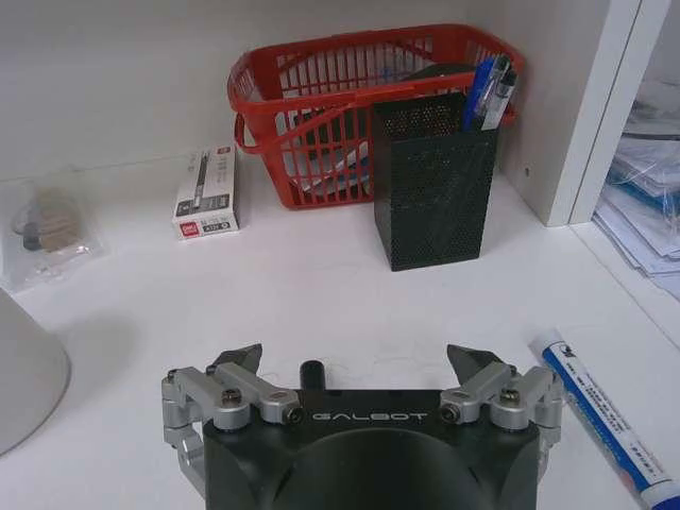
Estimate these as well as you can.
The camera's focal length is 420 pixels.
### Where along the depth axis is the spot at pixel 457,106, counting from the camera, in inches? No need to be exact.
12 inches.

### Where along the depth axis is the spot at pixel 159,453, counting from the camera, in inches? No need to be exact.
9 inches.

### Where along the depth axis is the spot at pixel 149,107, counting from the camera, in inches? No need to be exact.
19 inches.

